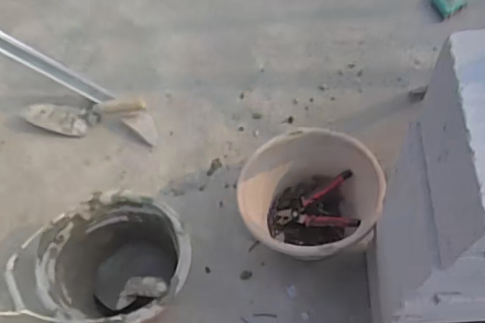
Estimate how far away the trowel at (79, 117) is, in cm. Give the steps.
Edge pixels: (21, 114), (144, 109)
Physical size ≈ 30.9 cm
Size in the image = √((144 − 21)² + (114 − 109)²) = 123 px
Focal length ≈ 540 px
Distance from the camera = focal length × physical size ÷ size in the image = 540 × 30.9 ÷ 123 = 135.7 cm
